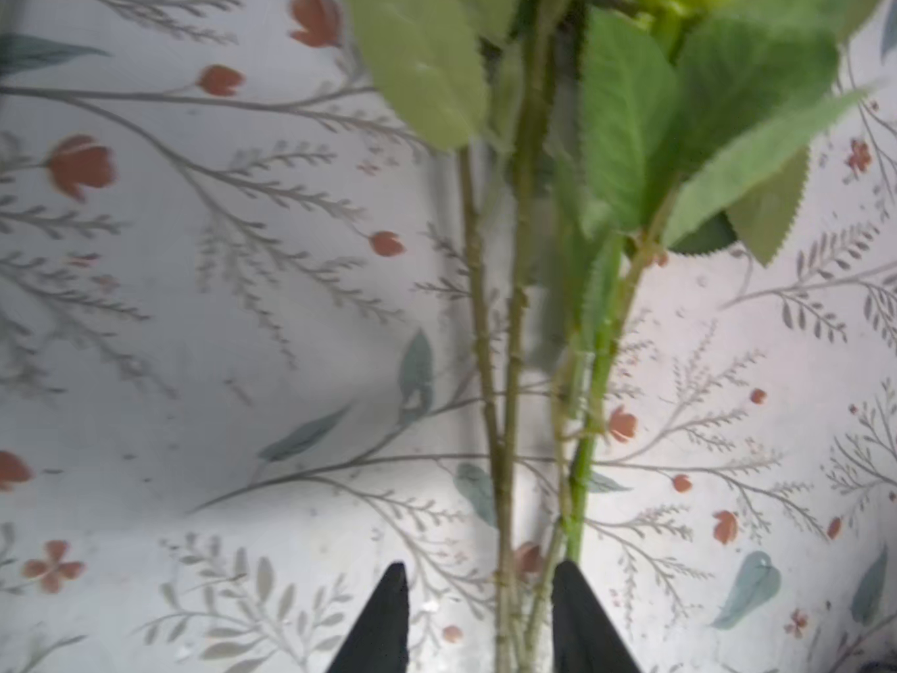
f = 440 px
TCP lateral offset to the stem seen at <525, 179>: 1.6 centimeters to the right
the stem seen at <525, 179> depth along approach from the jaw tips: 7.9 centimeters
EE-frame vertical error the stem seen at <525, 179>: 6.7 centimeters up
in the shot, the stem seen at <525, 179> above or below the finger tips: above
